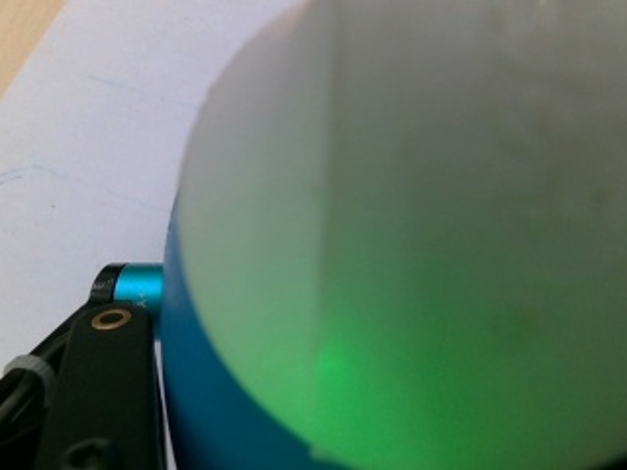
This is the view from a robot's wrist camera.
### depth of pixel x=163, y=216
25.3 cm.

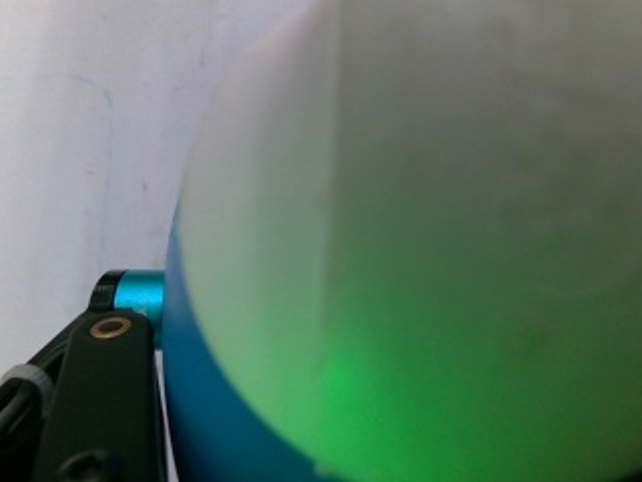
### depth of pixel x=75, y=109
30.1 cm.

